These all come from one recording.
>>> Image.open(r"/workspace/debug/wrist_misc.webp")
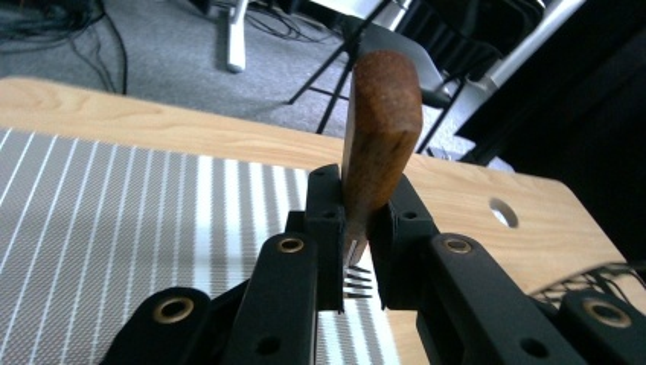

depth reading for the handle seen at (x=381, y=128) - 6 centimetres.
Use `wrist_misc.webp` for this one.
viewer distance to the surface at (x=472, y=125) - 160 centimetres.
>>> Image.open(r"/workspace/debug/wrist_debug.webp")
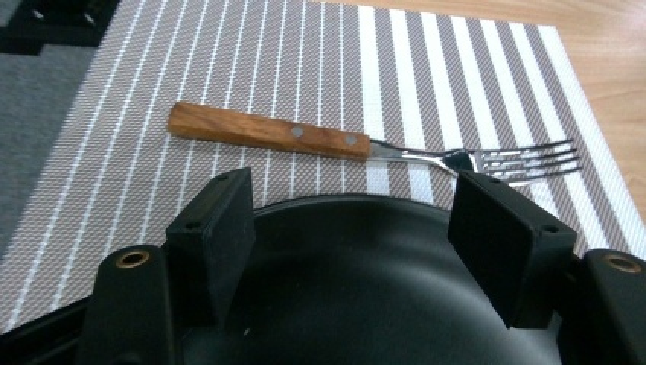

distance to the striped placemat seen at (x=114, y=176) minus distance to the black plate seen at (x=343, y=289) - 2 centimetres.
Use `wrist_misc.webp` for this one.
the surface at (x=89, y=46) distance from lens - 116 centimetres.
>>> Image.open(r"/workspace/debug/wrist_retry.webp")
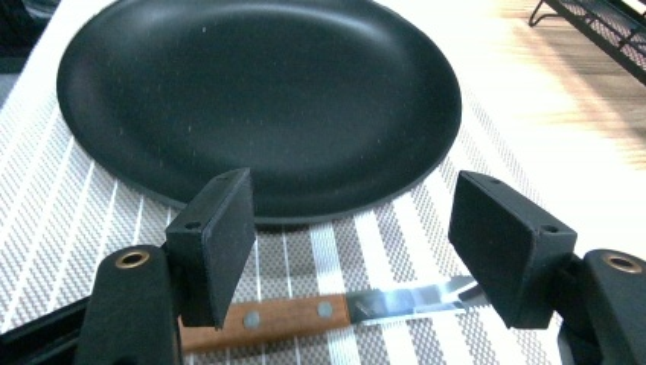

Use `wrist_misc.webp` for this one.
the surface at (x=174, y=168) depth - 27 centimetres.
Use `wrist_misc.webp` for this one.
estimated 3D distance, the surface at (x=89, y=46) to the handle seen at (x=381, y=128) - 146 centimetres.
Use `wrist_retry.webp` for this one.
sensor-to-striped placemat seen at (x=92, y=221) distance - 15 centimetres.
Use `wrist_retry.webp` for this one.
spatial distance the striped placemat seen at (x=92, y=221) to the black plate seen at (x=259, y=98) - 11 centimetres.
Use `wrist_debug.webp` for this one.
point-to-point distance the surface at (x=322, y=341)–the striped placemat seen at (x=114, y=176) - 12 centimetres.
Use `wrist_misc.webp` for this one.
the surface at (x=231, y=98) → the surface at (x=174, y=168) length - 110 centimetres.
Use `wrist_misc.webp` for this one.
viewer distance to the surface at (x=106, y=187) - 24 centimetres.
